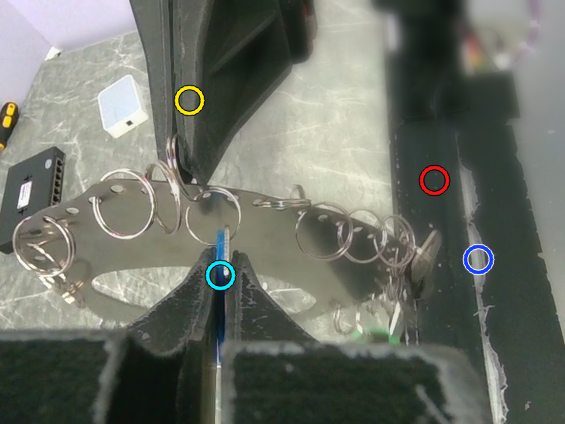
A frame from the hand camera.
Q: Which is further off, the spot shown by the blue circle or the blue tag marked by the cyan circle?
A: The spot shown by the blue circle
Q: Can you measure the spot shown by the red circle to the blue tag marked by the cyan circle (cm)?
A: 36.6cm
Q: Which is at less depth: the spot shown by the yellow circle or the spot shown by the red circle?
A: The spot shown by the yellow circle
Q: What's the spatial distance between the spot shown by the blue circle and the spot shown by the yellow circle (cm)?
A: 33.8cm
